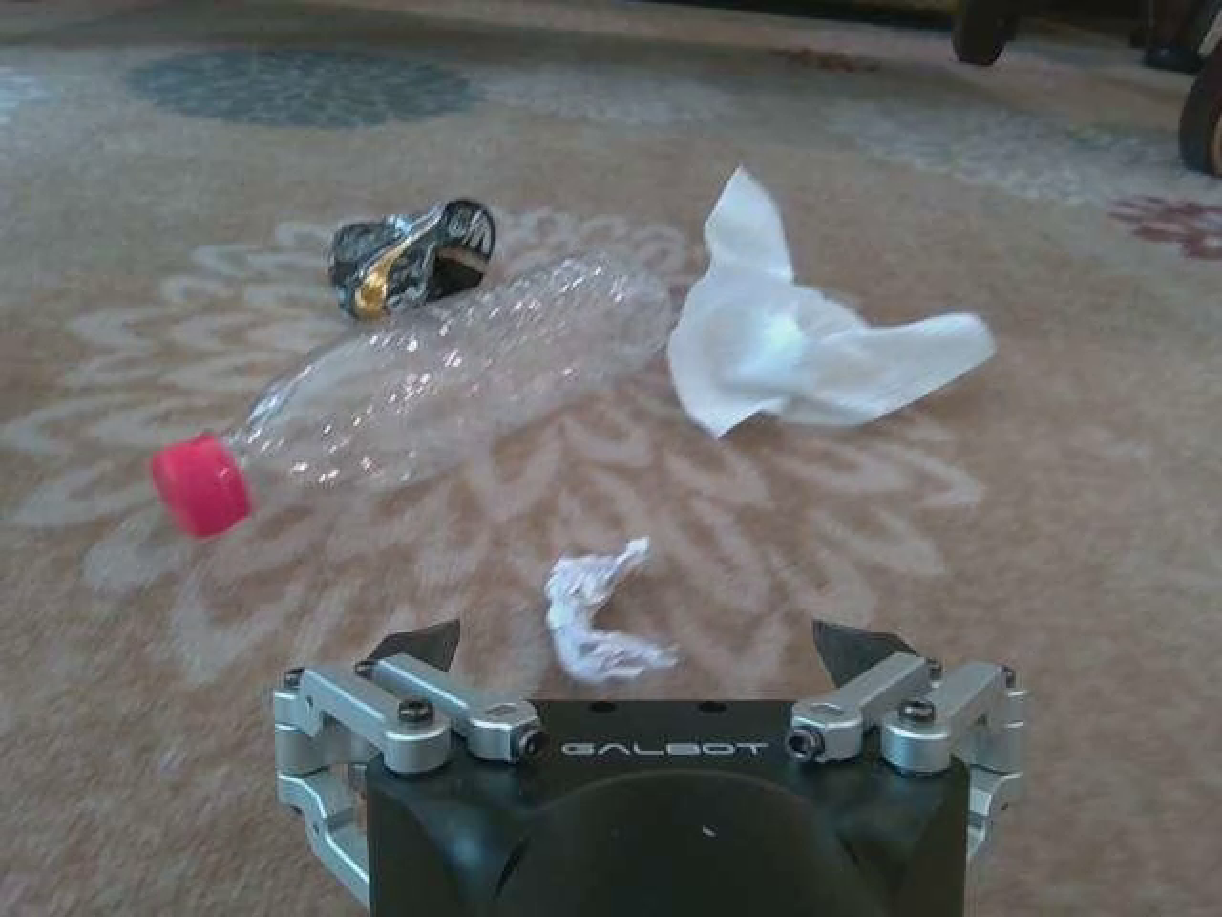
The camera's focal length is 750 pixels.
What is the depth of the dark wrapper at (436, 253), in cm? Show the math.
True span ~ 9.1 cm
Edges: (331, 277), (495, 240)
Apparent span = sqrt((495 - 331)**2 + (277 - 240)**2) = 168 px
Distance = focal length * true span / apparent span = 750 * 9.1 / 168 = 40.6 cm
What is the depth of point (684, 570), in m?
0.274
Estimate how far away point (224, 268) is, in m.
0.436
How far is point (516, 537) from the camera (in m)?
0.279
